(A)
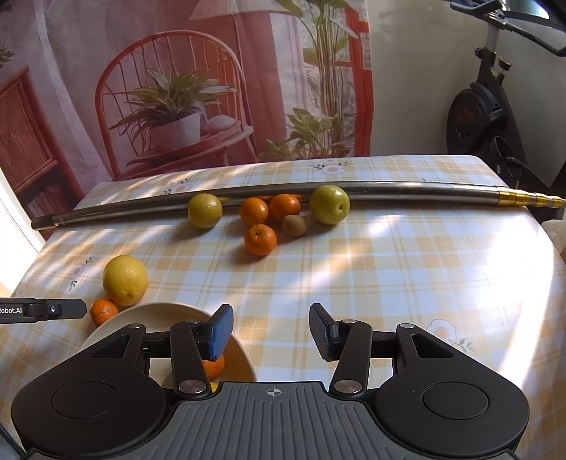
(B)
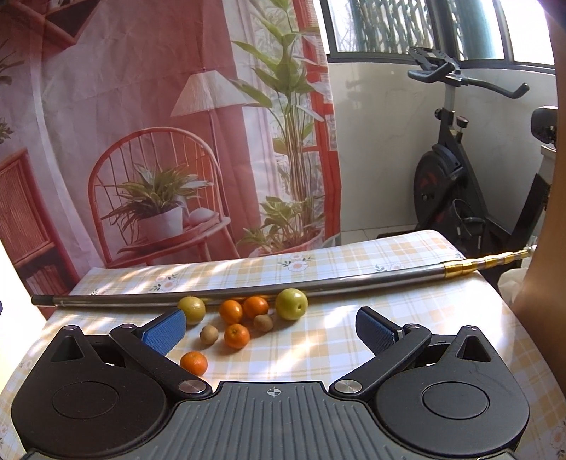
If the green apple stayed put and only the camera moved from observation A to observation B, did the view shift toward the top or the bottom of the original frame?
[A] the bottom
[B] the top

[B] the top

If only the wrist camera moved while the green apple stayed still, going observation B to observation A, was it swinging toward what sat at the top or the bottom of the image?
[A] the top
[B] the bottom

[B] the bottom

